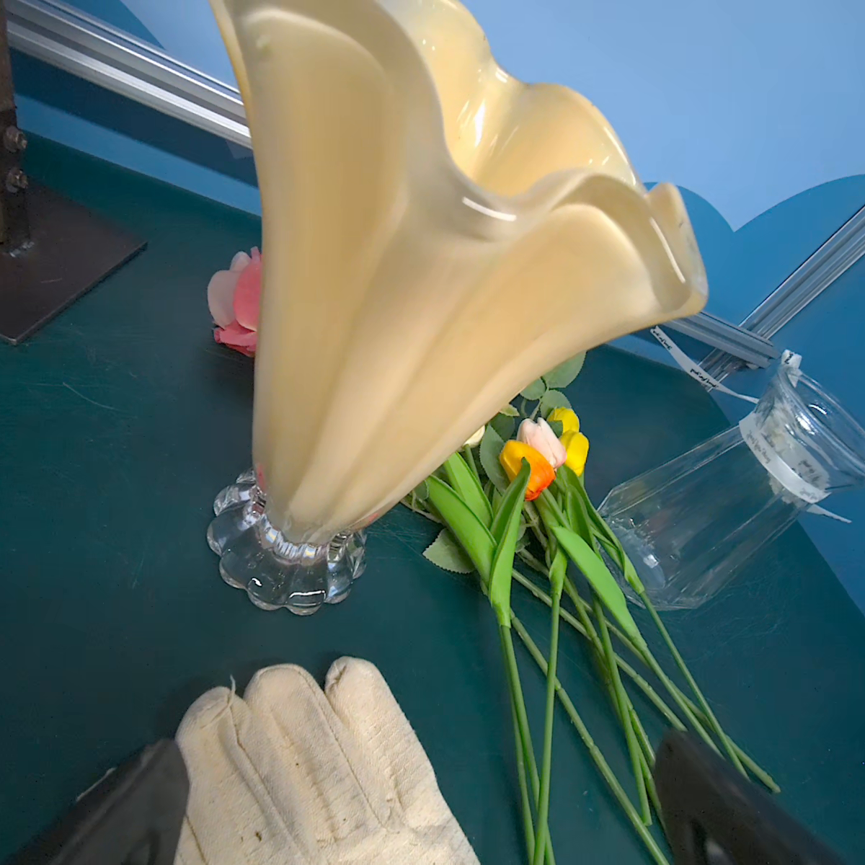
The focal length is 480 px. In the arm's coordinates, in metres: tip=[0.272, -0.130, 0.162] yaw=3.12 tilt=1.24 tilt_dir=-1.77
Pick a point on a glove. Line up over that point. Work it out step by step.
Glove: at (313, 782)
Spot straight below the gripper: (260, 830)
Offset right in the image ~ 0.020 m
Offset up in the image ~ 0.017 m
Image right, in the arm's axes = (cos(yaw), sin(yaw)) = (cos(3.12), sin(3.12)) = (-1.000, 0.022)
Image up, in the arm's axes = (-sin(yaw), cos(yaw)) = (-0.022, -1.000)
Move = offset right * image right + offset up * image up = 0.020 * (-1.000, 0.022) + 0.017 * (-0.022, -1.000) = (-0.020, -0.017) m
New position = tip + move = (0.272, -0.130) + (-0.020, -0.017) = (0.252, -0.147) m
Distance to move = sqrt((-0.020)**2 + (-0.017)**2) = 0.026 m
Lined up already (within 0.02 m)? 0.026 >= 0.02, so no
